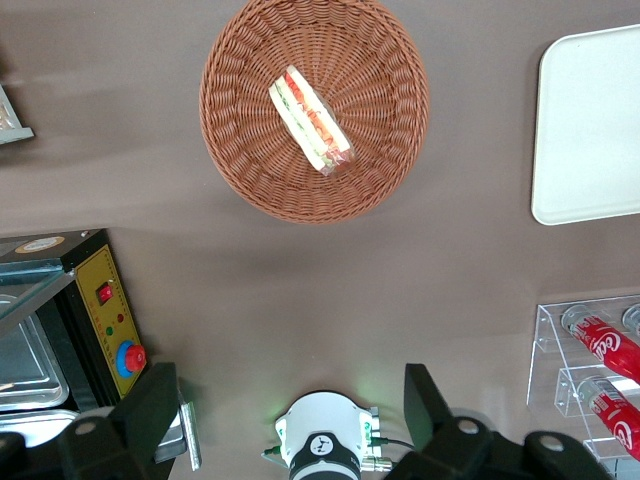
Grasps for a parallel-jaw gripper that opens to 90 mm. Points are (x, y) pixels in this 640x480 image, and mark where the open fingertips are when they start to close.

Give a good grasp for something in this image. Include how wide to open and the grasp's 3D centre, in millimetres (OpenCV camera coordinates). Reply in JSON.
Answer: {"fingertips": [[285, 138], [333, 99]], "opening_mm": 73, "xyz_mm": [-17, -150, 464]}

